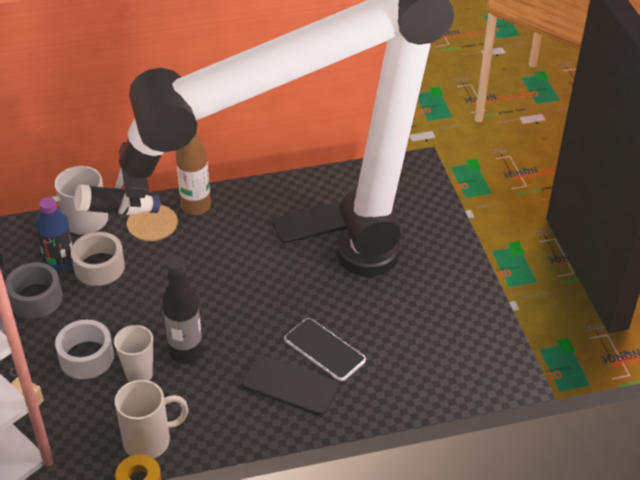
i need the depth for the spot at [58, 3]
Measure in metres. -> Approx. 2.31 m
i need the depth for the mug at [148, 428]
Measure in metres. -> Approx. 1.86 m
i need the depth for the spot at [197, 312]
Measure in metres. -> Approx. 1.99 m
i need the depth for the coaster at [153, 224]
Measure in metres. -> Approx. 2.30 m
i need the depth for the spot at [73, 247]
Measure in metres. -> Approx. 2.19 m
